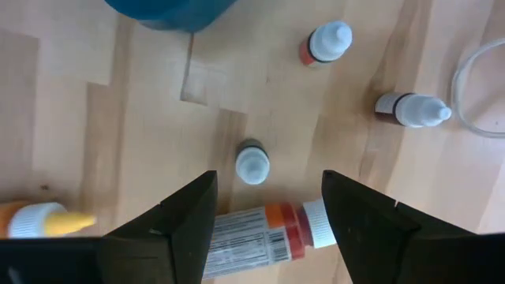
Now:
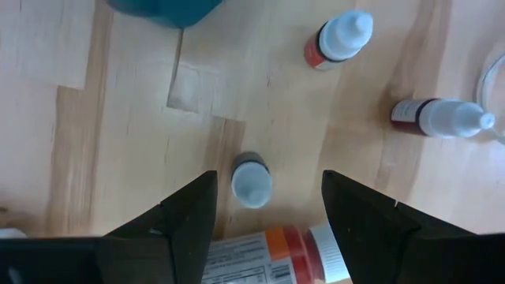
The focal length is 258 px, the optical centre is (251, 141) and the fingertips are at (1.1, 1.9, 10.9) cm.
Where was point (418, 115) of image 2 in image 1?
[395, 108]
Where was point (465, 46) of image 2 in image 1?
[442, 46]
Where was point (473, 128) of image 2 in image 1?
[435, 119]
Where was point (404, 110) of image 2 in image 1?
[384, 103]
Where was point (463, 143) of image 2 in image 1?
[438, 130]
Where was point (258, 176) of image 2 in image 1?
[257, 159]
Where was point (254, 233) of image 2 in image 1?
[255, 208]
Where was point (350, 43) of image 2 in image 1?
[334, 49]
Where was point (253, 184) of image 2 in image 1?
[254, 165]
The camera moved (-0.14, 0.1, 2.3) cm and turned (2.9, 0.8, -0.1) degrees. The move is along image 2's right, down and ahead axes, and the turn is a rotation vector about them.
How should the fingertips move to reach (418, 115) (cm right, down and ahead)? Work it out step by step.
Match in image 1: (395, 108)
Lens distortion: small
With the camera's turn undone = (395, 108) rotated by (-2.9, -0.8, 0.1) degrees = (390, 122)
Shift in x = 390 − 418 = -28 px
Pixels from centre = 390 − 251 = 139 px
Depth = (focal length × move right − pixels from centre × move ahead) / shift = (258 × (-0.14) − 139 × 2.3) / (-28) = (-36.12 − 319.7) / (-28) = -355.82 / (-28) = 12.7 cm
Right of the camera = (x − centre x) × depth / focal length = (418 − 251) × 12.7 / 258 = 8.2 cm
Down from the camera = (y − centre y) × depth / focal length = (115 − 141) × 12.7 / 258 = -1.3 cm
From the fingertips = (right, down, depth) − fingertips = (8.2, -1.3, 12.7) − (1.1, 1.9, 10.9) = (7.1, -3.2, 1.8) cm
Between the fingers? no
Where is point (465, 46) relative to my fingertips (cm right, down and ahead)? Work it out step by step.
Match in image 1: (442, 46)
Lens distortion: small
With the camera's turn undone = (442, 46) rotated by (-2.9, -0.8, 0.1) degrees = (433, 62)
Shift in x = 433 − 465 = -32 px
Pixels from centre = 433 − 251 = 182 px
Depth = (focal length × move right − pixels from centre × move ahead) / shift = (258 × (-0.14) − 182 × 2.3) / (-32) = (-36.12 − 418.6) / (-32) = -454.72 / (-32) = 14.2 cm
Right of the camera ≈ 12.0 cm
Down from the camera ≈ -5.3 cm
From the fingertips = (right, down, depth) − fingertips = (12.0, -5.3, 14.2) − (1.1, 1.9, 10.9) = (10.9, -7.2, 3.3) cm
Between the fingers? no
